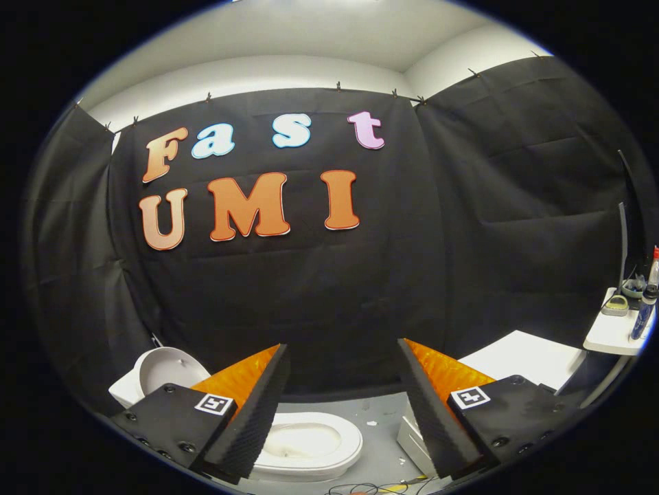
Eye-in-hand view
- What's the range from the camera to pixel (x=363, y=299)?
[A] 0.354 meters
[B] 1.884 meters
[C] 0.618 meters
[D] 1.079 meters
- [D] 1.079 meters
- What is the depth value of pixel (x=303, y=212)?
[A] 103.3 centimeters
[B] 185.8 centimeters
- [A] 103.3 centimeters
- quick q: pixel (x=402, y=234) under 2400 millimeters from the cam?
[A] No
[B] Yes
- [B] Yes
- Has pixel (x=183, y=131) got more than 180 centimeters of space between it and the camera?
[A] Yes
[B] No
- [B] No
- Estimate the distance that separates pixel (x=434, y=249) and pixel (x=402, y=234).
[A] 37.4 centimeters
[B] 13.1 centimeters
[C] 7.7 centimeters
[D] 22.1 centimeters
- [D] 22.1 centimeters
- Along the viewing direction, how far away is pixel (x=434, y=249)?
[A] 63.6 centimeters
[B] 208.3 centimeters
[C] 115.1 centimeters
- [C] 115.1 centimeters
